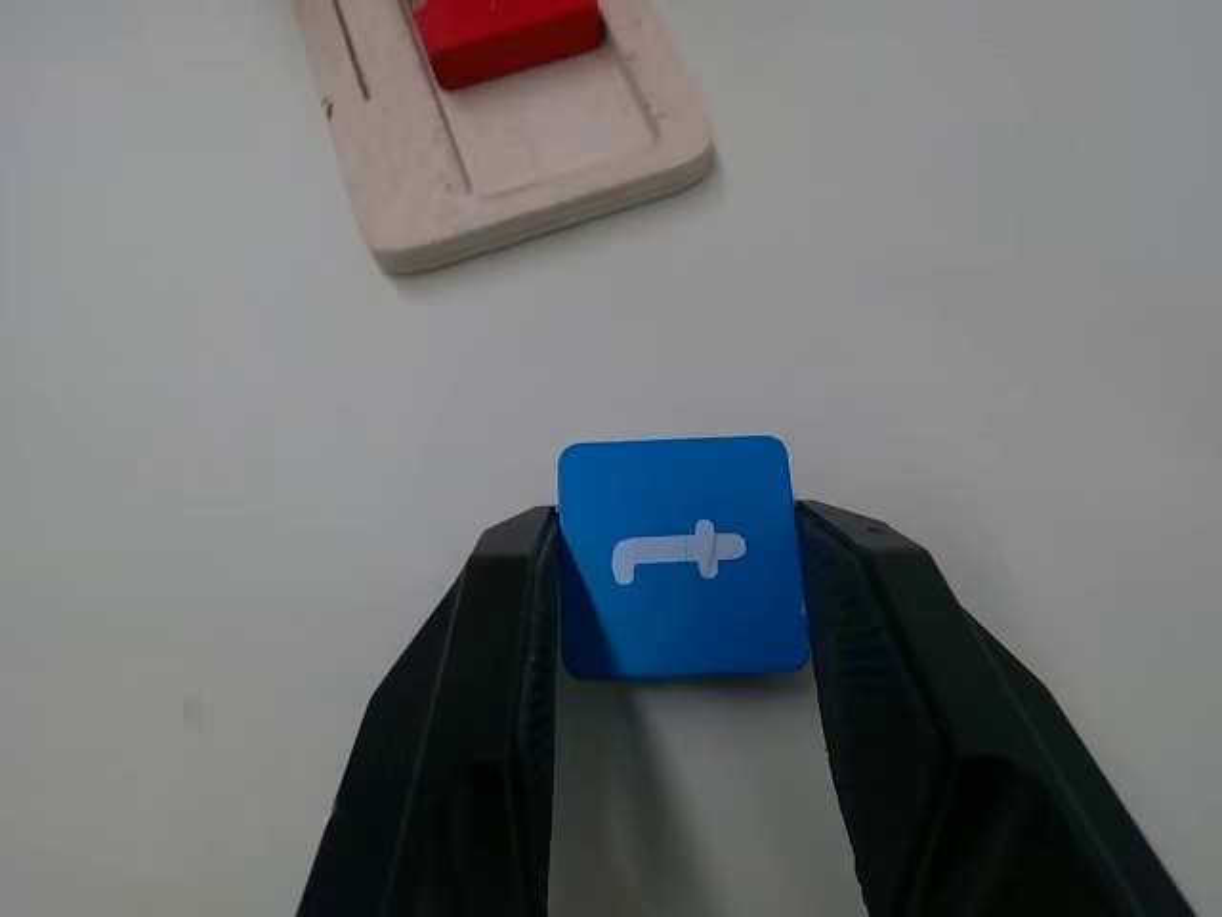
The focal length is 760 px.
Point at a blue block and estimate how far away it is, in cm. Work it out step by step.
Location: (680, 572)
Edge pixels: (677, 440), (686, 676)
Apparent span = √((686 - 677)² + (676 - 440)²) = 236 px
Real span ≈ 3.0 cm
Distance = focal length · real span / apparent span = 760 · 3.0 / 236 = 9.7 cm
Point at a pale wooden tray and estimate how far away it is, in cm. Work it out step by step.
Location: (464, 172)
Edge pixels: (336, 142), (670, 40)
Apparent span = √((670 - 336)² + (142 - 40)²) = 349 px
Real span ≈ 6.3 cm
Distance = focal length · real span / apparent span = 760 · 6.3 / 349 = 13.7 cm
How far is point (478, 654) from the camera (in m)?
0.07
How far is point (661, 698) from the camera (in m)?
0.11
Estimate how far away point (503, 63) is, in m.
0.14
